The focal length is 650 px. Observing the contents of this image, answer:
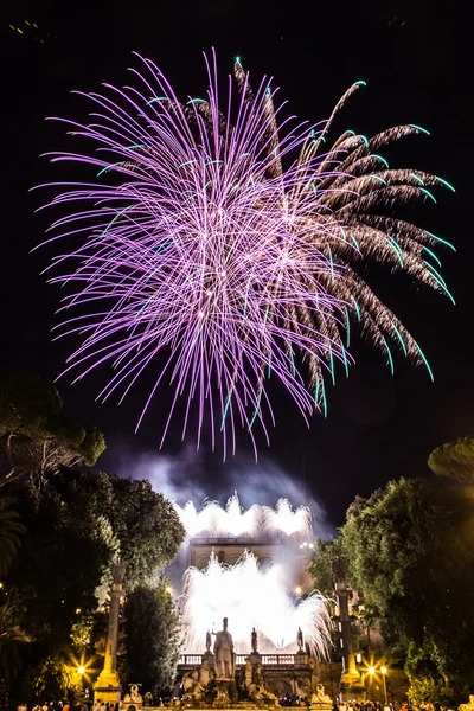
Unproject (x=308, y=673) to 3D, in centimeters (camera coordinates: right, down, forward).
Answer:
(482, 2140, 4366)

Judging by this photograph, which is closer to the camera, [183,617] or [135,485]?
[135,485]

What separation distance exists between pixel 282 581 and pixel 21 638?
48909 mm

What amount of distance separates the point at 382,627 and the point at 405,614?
14.6ft

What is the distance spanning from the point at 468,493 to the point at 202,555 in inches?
1812

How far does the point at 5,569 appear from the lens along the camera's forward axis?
92.1 ft

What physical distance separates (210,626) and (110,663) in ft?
83.4

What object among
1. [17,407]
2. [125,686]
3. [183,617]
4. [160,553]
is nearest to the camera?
[17,407]

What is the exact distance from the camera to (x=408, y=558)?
1409 inches

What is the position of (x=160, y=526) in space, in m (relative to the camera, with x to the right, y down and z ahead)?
(-5.25, 11.76, 44.56)

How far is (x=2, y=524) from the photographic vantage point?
29.6 metres

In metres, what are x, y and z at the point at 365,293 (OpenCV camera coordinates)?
(5.06, -2.45, 25.53)

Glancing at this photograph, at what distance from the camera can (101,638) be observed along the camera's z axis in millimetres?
38438

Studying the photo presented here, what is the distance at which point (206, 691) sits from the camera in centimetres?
3412

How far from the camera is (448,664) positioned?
31.9 metres

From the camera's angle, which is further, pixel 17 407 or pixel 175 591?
pixel 175 591

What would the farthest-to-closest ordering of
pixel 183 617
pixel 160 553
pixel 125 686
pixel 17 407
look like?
pixel 183 617
pixel 160 553
pixel 125 686
pixel 17 407

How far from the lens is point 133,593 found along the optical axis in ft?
133

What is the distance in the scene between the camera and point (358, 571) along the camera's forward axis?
3922 centimetres

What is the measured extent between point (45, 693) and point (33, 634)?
294 cm

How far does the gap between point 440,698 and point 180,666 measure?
19.1 m

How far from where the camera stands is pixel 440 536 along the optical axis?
35.6 meters

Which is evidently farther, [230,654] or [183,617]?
[183,617]
